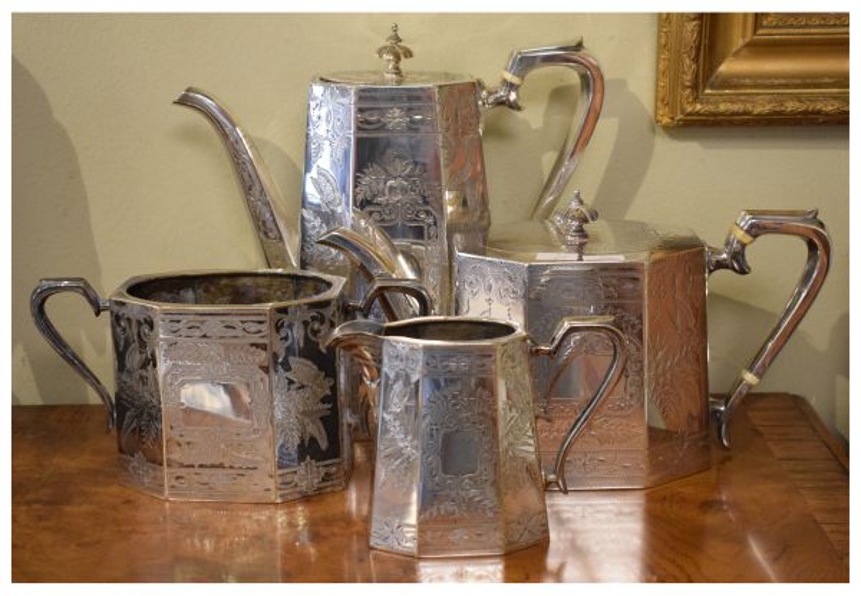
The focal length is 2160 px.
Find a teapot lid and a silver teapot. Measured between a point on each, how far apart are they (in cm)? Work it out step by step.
Teapot lid: at (584, 237), depth ≈ 123.7 cm
Silver teapot: at (398, 161), depth ≈ 128.3 cm
Offset across the image ≈ 11.7 cm
Depth offset = 128.3 − 123.7 = 4.6 cm
Total distance = √(offset across the image² + depth offset²) = √(11.7² + 4.6²) = 12.6 cm
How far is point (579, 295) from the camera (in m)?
1.21
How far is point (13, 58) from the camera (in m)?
1.38
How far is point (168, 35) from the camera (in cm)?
138.0
